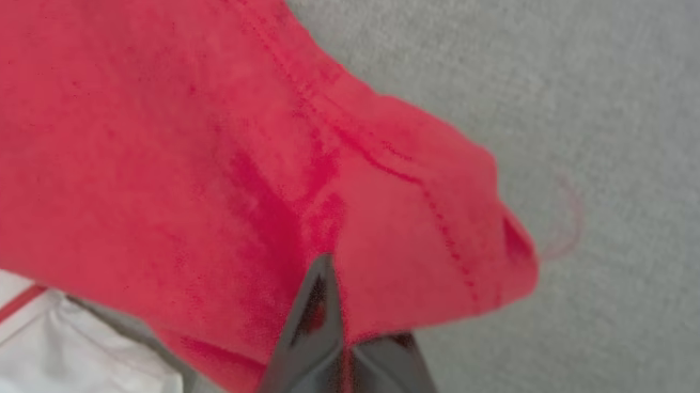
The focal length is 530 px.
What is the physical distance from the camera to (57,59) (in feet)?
0.542

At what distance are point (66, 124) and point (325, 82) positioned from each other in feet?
0.272

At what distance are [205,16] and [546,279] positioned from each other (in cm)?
14.2

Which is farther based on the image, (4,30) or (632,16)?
(632,16)

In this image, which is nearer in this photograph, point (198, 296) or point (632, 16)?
point (198, 296)

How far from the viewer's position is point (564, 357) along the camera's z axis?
177mm

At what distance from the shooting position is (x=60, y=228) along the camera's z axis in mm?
160

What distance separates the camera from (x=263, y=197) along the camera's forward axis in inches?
6.53

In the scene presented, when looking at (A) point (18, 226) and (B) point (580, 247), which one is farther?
(B) point (580, 247)

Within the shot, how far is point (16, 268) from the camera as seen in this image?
0.517 feet

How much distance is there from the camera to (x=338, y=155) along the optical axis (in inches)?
6.52

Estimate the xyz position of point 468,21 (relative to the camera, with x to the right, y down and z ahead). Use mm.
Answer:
(39, -58, 180)

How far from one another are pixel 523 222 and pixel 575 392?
6.3cm

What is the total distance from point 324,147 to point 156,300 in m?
0.071

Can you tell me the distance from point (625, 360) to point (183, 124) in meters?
0.171

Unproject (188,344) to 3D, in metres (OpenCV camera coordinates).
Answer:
(-0.052, 0.047, 0.162)

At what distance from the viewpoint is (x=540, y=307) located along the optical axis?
0.579 feet

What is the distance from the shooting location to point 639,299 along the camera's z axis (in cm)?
18.1

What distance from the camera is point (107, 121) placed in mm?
165

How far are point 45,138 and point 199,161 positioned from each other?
49 mm

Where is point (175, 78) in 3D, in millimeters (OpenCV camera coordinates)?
(-55, -37, 167)
